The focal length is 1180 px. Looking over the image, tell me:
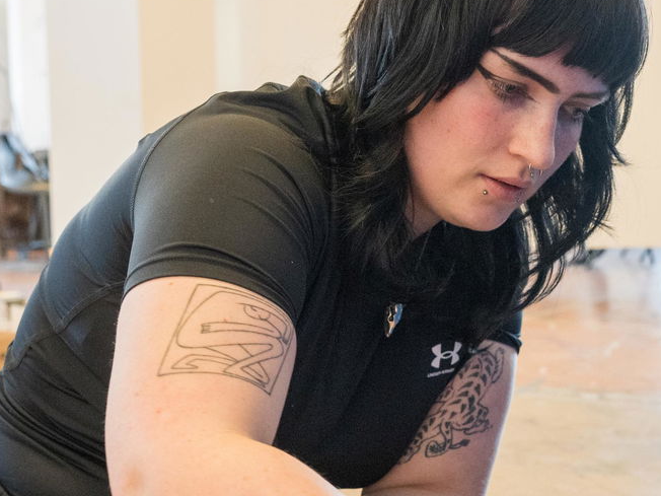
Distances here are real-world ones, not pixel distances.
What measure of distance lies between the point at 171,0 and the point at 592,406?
1.68 metres

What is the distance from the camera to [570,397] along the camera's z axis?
8.73ft

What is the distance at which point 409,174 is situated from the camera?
2.77 ft

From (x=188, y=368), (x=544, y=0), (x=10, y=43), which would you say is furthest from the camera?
(x=10, y=43)

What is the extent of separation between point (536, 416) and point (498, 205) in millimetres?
1726

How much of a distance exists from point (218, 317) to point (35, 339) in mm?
328

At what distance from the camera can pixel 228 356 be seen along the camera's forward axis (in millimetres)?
657

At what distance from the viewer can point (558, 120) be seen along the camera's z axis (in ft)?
2.65

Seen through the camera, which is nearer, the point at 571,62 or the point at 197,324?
the point at 197,324

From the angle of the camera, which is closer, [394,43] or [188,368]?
[188,368]

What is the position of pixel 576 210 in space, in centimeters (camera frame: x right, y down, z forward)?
(21, -3, 98)

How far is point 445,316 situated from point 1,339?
229 centimetres

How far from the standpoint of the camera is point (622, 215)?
14.6 ft

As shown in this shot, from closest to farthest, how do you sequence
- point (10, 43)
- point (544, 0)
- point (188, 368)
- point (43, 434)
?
point (188, 368) < point (544, 0) < point (43, 434) < point (10, 43)

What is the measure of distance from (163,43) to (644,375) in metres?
1.61

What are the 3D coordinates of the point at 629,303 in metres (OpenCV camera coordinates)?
(1.14, 0.21, 4.45)

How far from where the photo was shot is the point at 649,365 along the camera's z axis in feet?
10.1

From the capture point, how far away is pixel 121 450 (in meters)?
0.64

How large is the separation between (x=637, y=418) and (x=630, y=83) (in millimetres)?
1683

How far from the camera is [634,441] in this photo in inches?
88.3

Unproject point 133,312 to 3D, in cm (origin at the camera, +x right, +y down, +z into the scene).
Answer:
(-12, 4, 69)

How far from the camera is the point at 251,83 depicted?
447 centimetres
